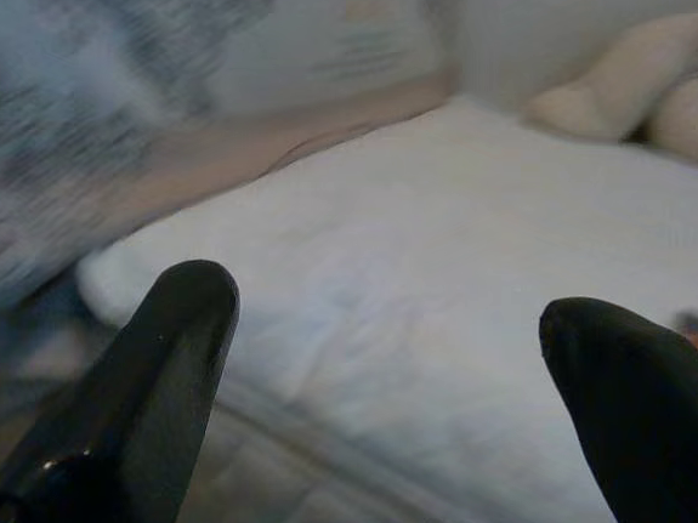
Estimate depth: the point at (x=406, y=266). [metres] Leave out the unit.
0.503
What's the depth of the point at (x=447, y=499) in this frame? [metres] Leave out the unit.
0.349
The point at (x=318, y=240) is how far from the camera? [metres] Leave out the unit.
0.521
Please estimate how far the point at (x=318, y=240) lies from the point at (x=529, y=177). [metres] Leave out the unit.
0.481
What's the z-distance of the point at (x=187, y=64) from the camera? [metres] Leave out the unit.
0.547
